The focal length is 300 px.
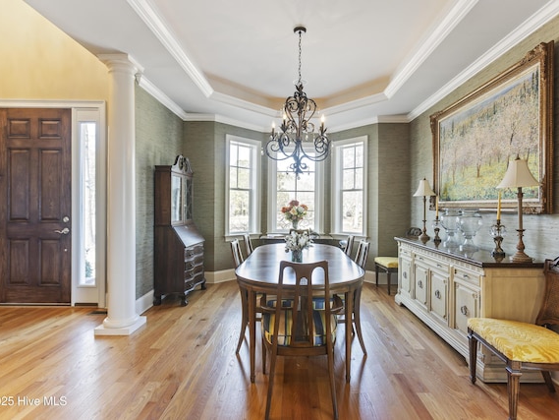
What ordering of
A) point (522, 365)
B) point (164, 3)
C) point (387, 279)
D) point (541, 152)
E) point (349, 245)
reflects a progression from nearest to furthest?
1. point (522, 365)
2. point (541, 152)
3. point (164, 3)
4. point (349, 245)
5. point (387, 279)

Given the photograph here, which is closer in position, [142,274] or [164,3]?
[164,3]

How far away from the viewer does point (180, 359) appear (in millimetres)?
2617

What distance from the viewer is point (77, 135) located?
397 cm

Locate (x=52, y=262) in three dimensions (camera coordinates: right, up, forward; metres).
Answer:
(-2.90, -0.67, 3.98)

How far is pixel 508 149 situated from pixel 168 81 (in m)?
3.86

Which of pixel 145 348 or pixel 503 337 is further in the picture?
pixel 145 348

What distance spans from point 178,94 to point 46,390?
11.9 feet

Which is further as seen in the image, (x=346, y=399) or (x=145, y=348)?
(x=145, y=348)

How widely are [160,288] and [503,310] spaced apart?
3.83m

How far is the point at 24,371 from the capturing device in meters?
2.47

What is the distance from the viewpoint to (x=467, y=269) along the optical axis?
2.43 meters

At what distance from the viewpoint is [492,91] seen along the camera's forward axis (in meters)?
2.87

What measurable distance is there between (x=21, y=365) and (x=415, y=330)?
3604 mm

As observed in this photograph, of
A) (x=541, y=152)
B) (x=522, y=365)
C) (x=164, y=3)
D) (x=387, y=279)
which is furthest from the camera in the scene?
(x=387, y=279)

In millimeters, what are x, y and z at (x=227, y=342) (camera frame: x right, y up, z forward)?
(-498, -1280, 2922)

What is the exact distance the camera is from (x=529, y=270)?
7.16 ft

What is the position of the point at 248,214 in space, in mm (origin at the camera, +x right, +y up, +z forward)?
(-585, -93, 5697)

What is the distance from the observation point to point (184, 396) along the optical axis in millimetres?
2102

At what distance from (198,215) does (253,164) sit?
4.70ft

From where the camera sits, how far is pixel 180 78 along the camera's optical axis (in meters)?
3.77

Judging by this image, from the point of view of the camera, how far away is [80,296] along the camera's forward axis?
157 inches

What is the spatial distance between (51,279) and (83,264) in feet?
1.47
